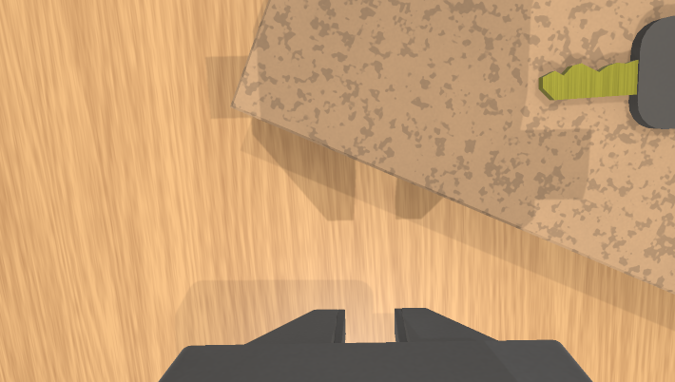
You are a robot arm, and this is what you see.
sensor-to-surface at [349, 58] distance (centimeters) ... 11
sensor-to-key at [672, 72] distance (centimeters) ... 10
sensor-to-box at [484, 124] distance (centimeters) ... 11
sensor-to-surface at [58, 14] distance (centimeters) ... 14
sensor-to-surface at [61, 362] distance (centimeters) ... 16
sensor-to-surface at [174, 202] distance (centimeters) ... 15
depth to the surface at [487, 248] (centimeters) ... 14
